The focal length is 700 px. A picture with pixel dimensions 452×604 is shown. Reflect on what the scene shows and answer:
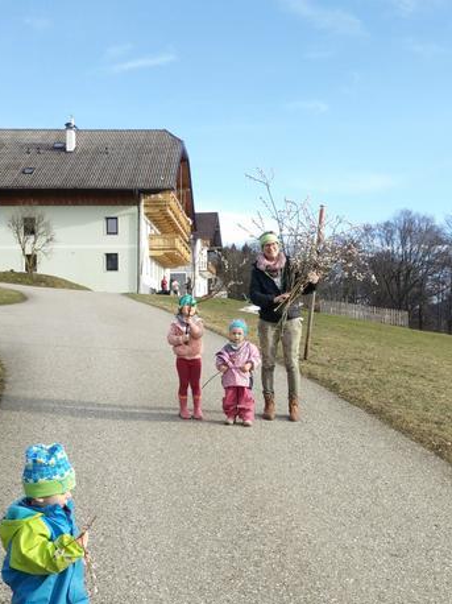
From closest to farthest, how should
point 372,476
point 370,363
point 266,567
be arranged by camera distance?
point 266,567 < point 372,476 < point 370,363

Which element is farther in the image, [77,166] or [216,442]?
[77,166]

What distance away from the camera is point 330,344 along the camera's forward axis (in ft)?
57.1

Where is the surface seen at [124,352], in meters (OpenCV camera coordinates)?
(-1.85, 0.93, 12.85)

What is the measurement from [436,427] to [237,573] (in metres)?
4.63

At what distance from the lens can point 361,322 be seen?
115 feet

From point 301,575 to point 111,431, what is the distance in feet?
12.1

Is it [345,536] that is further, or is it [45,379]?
[45,379]

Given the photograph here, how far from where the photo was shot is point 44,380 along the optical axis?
33.0 ft

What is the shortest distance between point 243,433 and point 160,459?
1291 millimetres

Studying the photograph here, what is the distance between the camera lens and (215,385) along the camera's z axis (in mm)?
9987

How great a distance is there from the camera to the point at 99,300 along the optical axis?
27.5 m

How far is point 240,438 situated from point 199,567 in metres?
3.04

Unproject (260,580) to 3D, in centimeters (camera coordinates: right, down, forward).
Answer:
(20, 161, 397)

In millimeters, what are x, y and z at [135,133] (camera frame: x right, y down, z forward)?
(-6286, -11677, 49073)

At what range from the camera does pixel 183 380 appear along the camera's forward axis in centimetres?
798

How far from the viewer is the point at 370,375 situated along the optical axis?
11909 millimetres

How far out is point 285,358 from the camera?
26.3ft

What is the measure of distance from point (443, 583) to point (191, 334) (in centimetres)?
435

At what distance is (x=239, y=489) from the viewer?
5.55 metres

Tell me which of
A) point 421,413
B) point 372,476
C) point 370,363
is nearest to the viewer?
point 372,476

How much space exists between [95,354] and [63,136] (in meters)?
40.1
